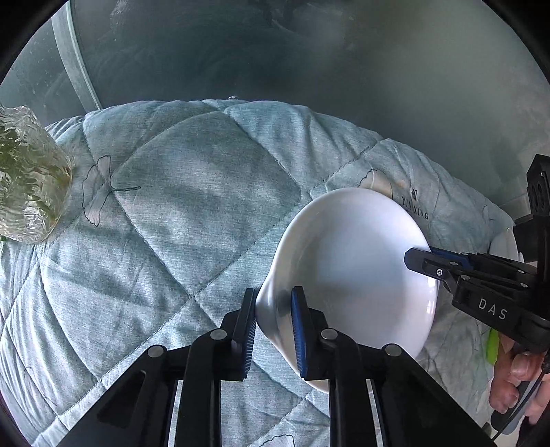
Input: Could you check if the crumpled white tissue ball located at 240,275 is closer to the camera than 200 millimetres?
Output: I'd need a view that shows the crumpled white tissue ball, and this one doesn't.
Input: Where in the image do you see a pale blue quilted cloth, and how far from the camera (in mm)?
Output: 193,192, 106 millimetres
